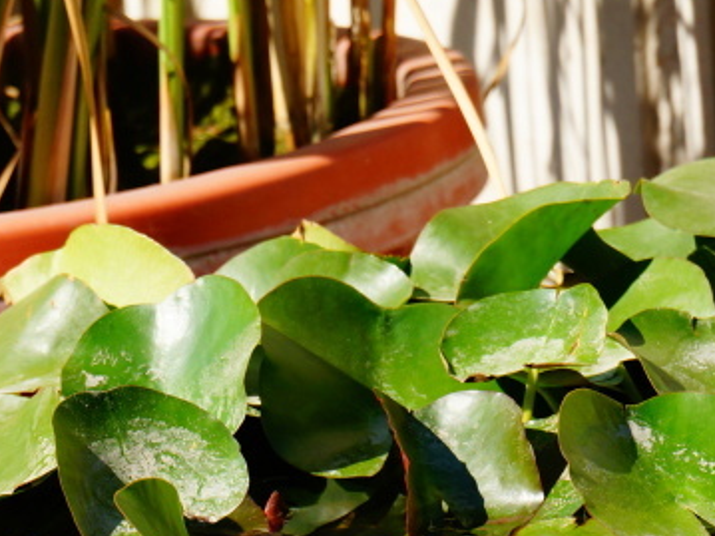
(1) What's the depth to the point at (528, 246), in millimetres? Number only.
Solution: 919
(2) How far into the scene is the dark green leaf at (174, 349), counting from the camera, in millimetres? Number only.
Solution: 859
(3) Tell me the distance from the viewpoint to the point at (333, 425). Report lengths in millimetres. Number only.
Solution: 864
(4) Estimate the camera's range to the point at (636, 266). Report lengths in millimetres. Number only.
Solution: 954
